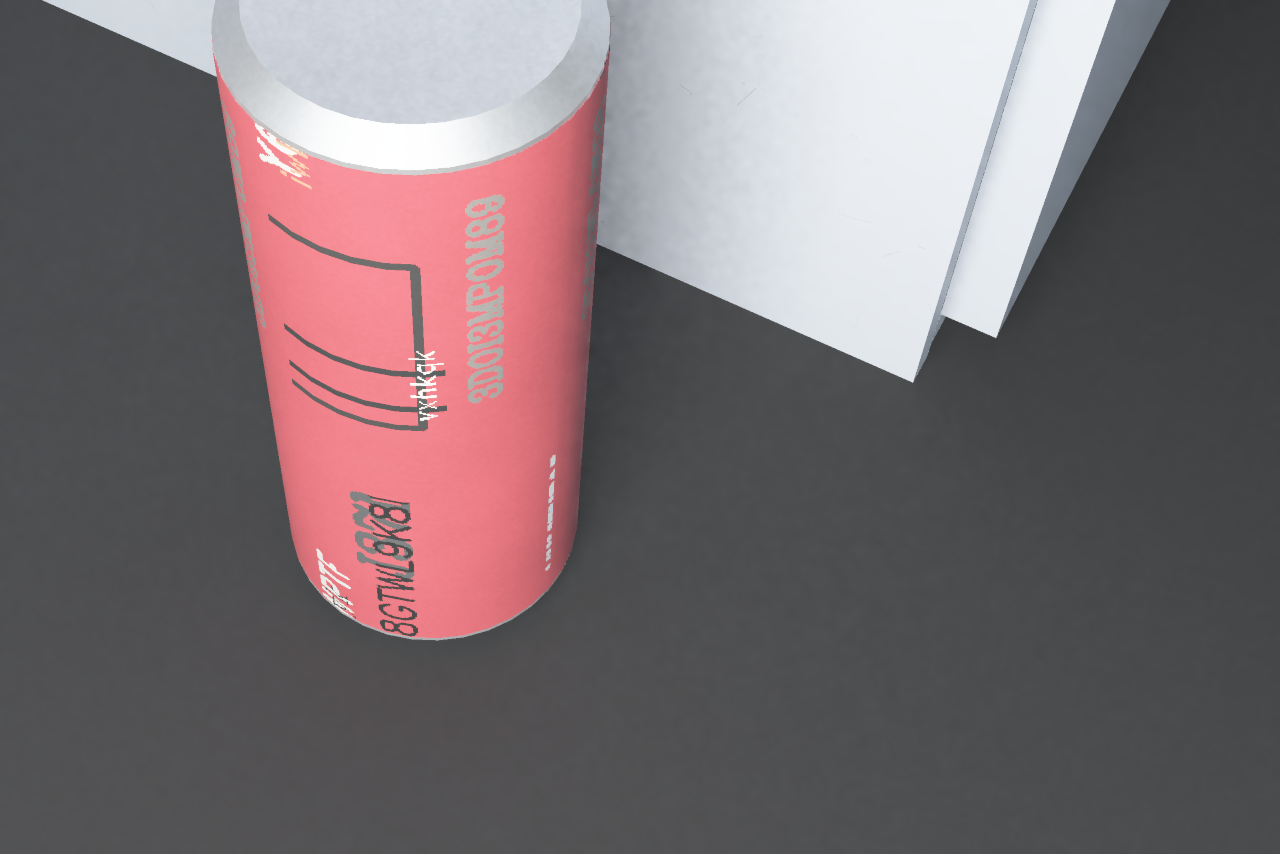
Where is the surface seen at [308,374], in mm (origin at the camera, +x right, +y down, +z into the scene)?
(-49, -8, 294)

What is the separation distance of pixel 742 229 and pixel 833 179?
0.094ft

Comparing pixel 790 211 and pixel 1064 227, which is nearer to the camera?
pixel 790 211

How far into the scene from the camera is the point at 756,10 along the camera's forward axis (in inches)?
13.37

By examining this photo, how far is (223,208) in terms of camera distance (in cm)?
41.0

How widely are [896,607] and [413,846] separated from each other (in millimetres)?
99

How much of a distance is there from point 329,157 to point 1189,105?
25.8 centimetres

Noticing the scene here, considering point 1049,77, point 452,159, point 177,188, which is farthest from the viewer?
point 177,188

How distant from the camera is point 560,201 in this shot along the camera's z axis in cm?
26.8

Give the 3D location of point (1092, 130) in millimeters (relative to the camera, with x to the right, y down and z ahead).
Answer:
(91, -59, 395)

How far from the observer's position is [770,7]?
0.337 metres

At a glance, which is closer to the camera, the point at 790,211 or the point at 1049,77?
the point at 1049,77

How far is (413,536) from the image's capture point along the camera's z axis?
0.322 m

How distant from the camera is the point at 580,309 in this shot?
29.8cm

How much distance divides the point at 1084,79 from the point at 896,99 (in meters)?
0.032

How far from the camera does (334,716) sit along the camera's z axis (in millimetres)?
347

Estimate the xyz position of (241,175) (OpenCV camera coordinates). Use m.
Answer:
(-0.054, -0.034, 0.269)

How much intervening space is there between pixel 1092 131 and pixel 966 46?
82mm

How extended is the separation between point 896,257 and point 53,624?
0.553 feet

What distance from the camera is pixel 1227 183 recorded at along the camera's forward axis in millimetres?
432

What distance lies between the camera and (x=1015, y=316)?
0.407 meters

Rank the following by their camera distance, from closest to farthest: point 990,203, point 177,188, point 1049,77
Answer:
point 1049,77
point 990,203
point 177,188
